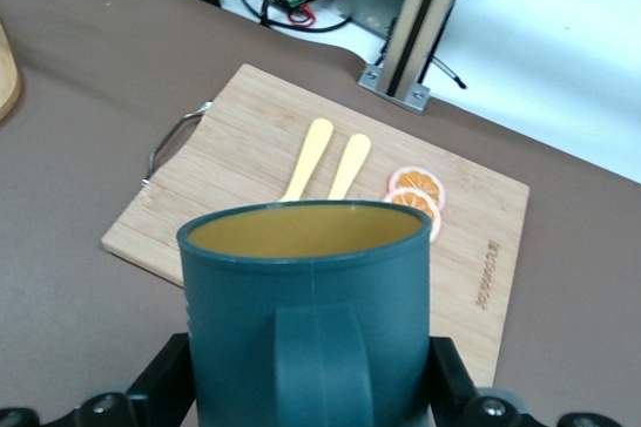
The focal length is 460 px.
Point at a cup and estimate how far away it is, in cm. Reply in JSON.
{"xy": [306, 291], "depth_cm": 10.5}
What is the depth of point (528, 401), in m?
0.367
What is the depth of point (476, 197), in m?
0.448
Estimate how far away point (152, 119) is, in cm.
44.7
